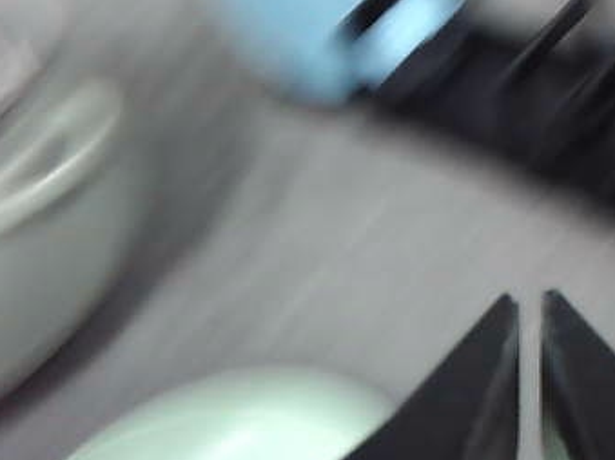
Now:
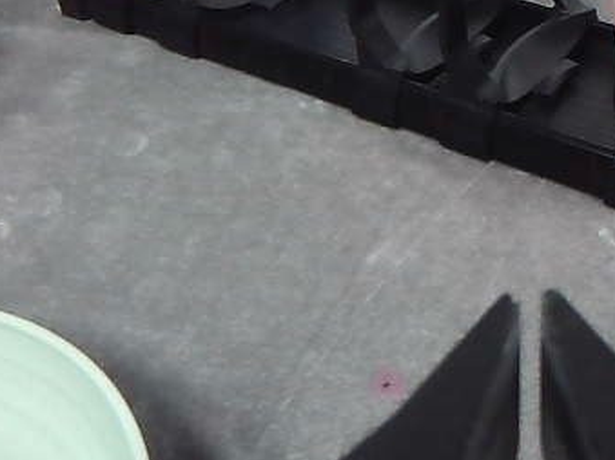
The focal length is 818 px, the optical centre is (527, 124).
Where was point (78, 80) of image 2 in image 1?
[306, 166]
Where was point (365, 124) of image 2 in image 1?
[517, 194]
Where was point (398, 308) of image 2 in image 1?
hidden
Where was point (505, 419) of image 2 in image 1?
on the gripper
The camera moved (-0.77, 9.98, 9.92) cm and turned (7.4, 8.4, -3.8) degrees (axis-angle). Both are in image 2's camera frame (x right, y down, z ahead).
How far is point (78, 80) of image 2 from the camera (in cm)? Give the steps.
Match in image 1: (306, 166)
Lens distortion: small
Without the rotation = (306, 166) rotated by (-7.4, -8.4, 3.8) degrees = (160, 258)
Parallax in y = 258 - 80 = 178 px
Pixels from centre = 258 - 124 = 134 px
Depth = (focal length · move down - pixels from centre · move ahead) / parallax = (818 · 9.98 - 134 · 9.92) / 178 = (8163.64 - 1329.28) / 178 = 6834.36 / 178 = 38.4 cm
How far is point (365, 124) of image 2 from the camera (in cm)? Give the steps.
Match in image 1: (517, 194)
Lens distortion: small
Without the rotation = (517, 194) rotated by (-7.4, -8.4, 3.8) degrees = (386, 299)
Parallax in y = 299 - 124 = 175 px
Pixels from centre = 299 - 124 = 175 px
Depth = (focal length · move down - pixels from centre · move ahead) / parallax = (818 · 9.98 - 175 · 9.92) / 175 = (8163.64 - 1736) / 175 = 6427.64 / 175 = 36.7 cm
